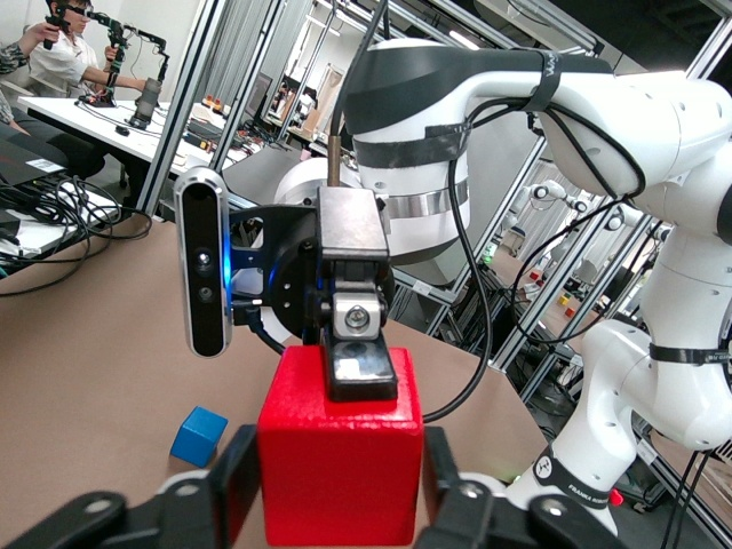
### distance the spot at pixel <38, 280> and the spot at pixel <232, 479>
In centimeters, please.
83.9

### How far into the scene is the blue block at <200, 432>, counting from the camera in centimeters?
57.8

### Looking at this photo, what's the depth of the spot at pixel <535, 66> in centimeters?
38.4

